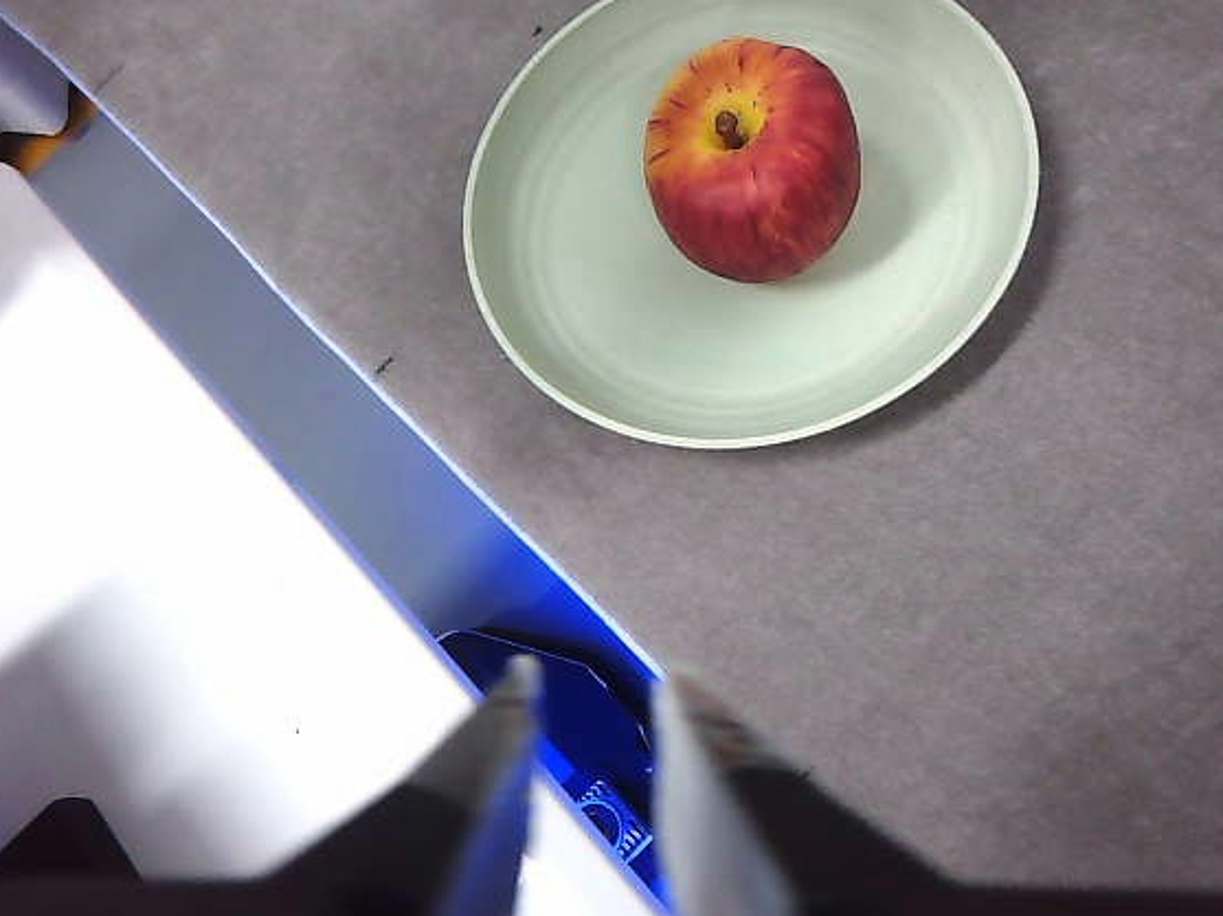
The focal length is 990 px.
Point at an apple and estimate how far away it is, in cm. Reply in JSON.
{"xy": [749, 130], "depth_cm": 30.9}
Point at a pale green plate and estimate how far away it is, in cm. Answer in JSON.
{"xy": [666, 352], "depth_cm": 36.1}
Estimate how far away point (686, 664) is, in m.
0.33
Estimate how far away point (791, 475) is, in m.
0.34
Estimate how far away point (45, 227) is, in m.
0.47
